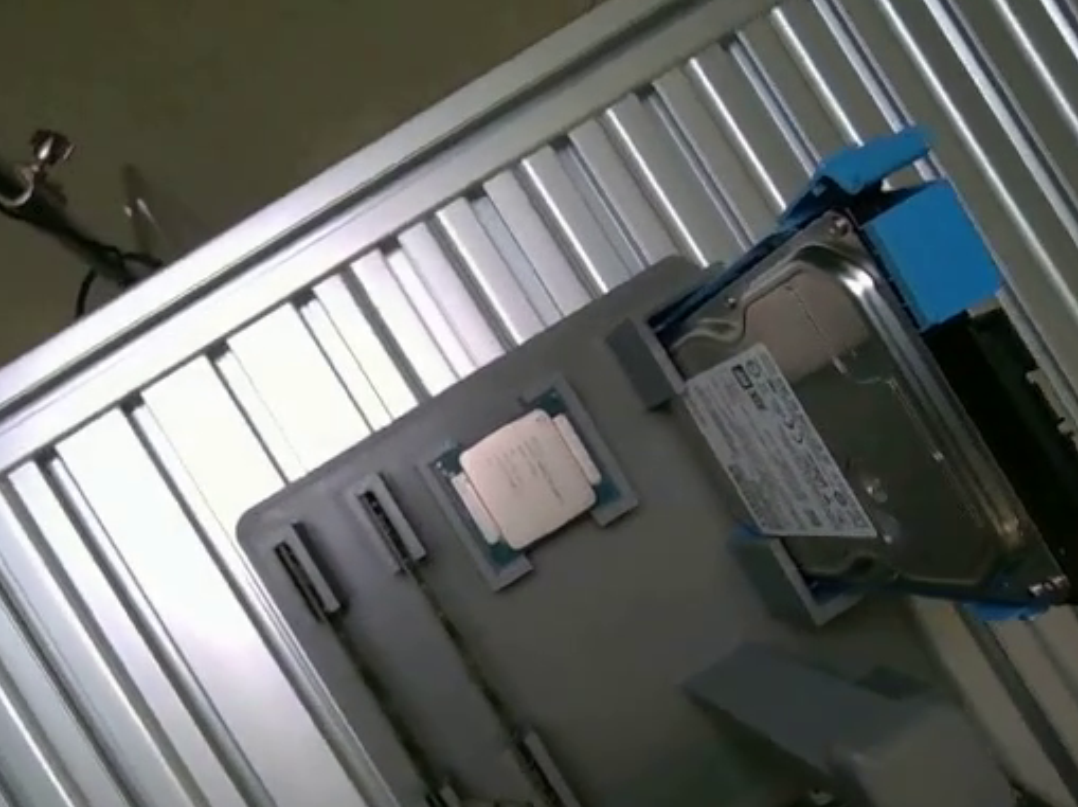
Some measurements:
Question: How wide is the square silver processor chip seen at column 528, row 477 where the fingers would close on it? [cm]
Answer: 4.7

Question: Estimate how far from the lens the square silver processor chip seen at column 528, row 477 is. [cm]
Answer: 30.9

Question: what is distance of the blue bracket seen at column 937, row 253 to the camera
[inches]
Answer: 6.7

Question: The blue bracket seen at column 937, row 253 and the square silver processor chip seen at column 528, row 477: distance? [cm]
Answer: 16.0

